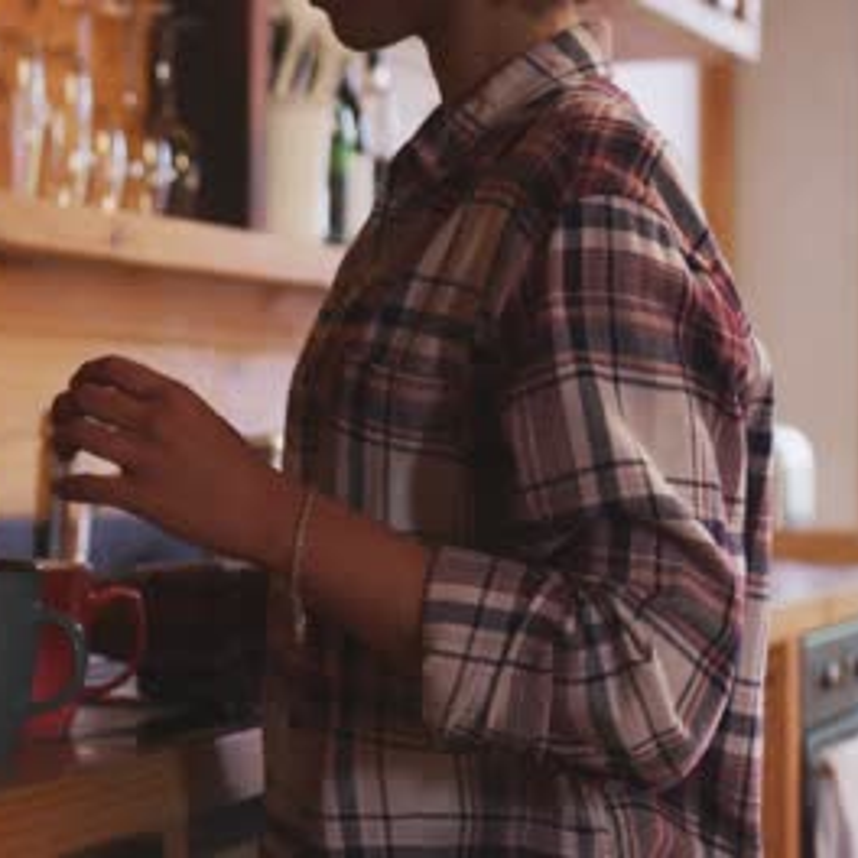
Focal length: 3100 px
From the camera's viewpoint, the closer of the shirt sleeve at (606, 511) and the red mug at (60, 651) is the shirt sleeve.
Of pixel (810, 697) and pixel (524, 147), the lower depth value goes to pixel (524, 147).
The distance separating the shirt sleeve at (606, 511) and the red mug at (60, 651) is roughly 39 cm.
